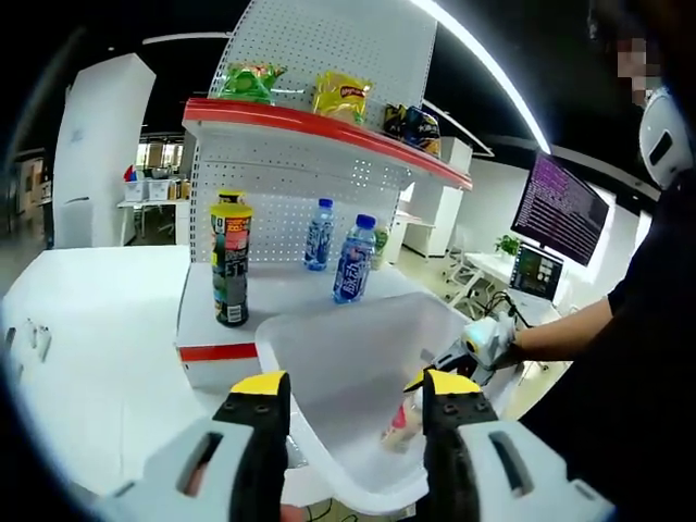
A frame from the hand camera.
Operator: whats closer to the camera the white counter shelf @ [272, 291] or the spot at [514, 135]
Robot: white counter shelf @ [272, 291]
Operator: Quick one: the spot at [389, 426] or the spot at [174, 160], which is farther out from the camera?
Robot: spot at [174, 160]
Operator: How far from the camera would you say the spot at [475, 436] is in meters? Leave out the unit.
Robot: 0.05
